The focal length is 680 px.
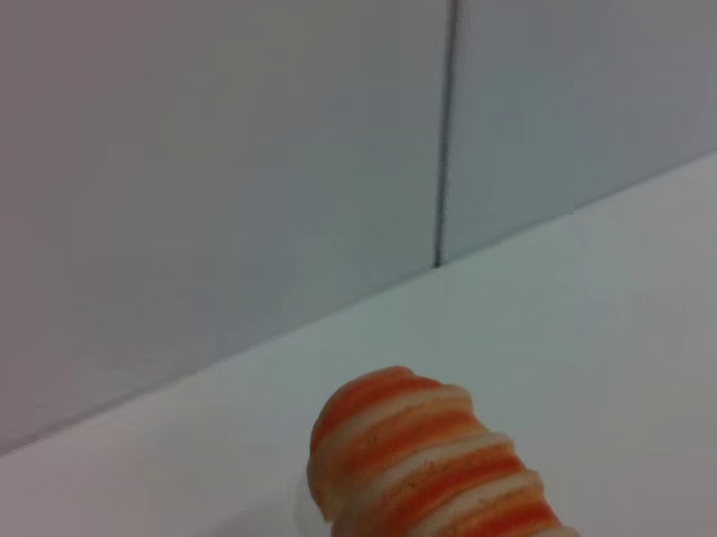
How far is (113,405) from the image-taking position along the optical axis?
41.1 cm

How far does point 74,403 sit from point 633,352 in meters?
0.329

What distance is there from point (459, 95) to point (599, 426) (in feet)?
0.656

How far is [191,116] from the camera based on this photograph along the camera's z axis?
12.64 inches

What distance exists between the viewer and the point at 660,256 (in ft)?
1.530

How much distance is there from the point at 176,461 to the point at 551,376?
0.221 m

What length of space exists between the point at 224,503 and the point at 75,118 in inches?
8.05

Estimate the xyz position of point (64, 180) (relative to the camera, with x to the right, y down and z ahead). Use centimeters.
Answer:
(-13.0, -4.1, 31.2)

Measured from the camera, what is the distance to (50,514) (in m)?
0.358

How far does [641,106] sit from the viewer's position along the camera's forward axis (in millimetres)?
470

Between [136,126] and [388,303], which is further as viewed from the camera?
[388,303]

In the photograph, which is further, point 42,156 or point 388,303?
point 388,303

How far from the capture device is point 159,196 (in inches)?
13.37

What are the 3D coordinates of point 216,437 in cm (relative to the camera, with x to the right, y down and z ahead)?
(-7.7, 9.6, 39.3)

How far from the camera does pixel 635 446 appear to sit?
1.195 ft

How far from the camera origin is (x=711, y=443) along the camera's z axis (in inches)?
14.13

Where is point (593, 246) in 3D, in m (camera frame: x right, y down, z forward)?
(0.171, -0.018, 0.486)

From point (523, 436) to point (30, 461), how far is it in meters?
0.276

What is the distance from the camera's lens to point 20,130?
28.9 cm

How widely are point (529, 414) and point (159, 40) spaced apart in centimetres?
27.2
